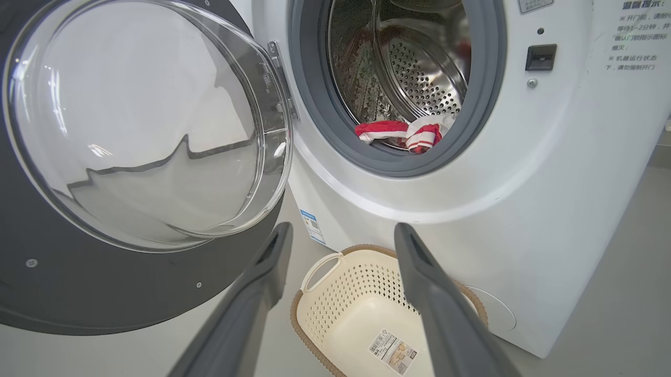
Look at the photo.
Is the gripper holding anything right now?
No, it's empty
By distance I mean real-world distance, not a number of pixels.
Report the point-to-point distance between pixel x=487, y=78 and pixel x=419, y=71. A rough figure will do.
18 in
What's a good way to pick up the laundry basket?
Lift it by its handles
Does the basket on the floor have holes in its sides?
Yes, lots of small ones
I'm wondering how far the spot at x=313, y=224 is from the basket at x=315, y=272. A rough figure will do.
9 in
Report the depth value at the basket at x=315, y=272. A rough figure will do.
20 in
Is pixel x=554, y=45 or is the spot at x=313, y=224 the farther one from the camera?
the spot at x=313, y=224
